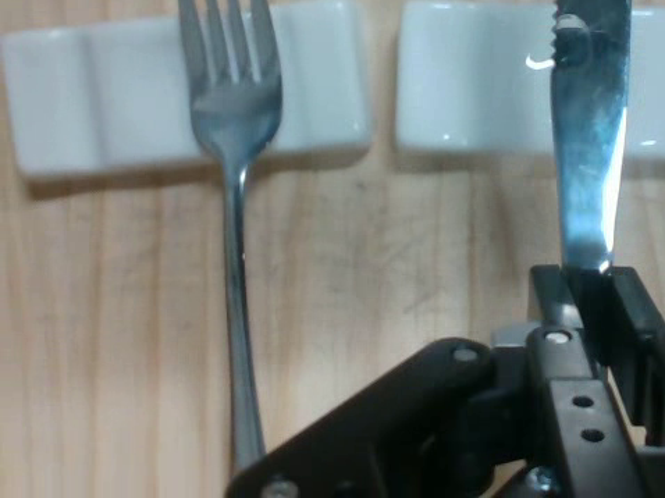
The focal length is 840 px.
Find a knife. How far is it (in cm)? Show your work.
Position in the image: (591, 28)
Edges: (554, 48), (627, 51)
Span in pixels = sqrt((627 - 554)^2 + (51 - 48)^2) = 73 px
Actual span: about 1.5 cm
Distance from the camera = focal length * actual span / span in pixels = 840 * 1.5 / 73 = 17.3 cm
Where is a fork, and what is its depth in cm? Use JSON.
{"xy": [233, 79], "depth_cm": 25.2}
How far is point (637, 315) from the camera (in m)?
0.151
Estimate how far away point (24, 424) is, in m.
0.260
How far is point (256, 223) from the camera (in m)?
0.263
